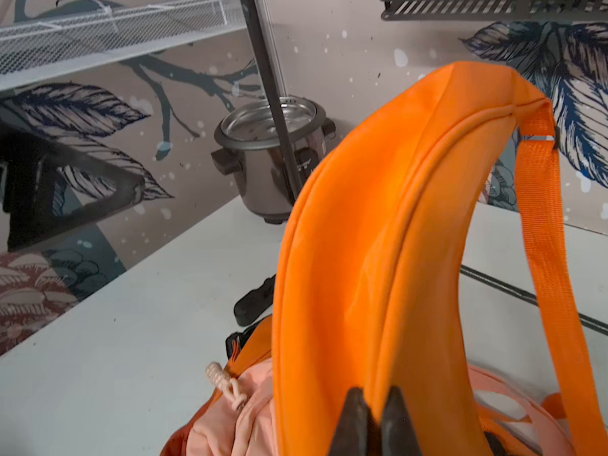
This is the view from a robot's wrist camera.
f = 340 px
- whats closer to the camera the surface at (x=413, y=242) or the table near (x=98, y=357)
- The surface at (x=413, y=242).
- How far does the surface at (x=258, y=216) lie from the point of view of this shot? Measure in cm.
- 75.1 cm.
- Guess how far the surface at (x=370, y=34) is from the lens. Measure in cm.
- 65.4 cm.
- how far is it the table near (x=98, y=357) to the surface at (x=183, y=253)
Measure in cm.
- 20.3 cm.
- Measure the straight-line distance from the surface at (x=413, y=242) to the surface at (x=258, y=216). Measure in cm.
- 66.4 cm.
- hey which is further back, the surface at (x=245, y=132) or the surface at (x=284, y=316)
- The surface at (x=245, y=132).
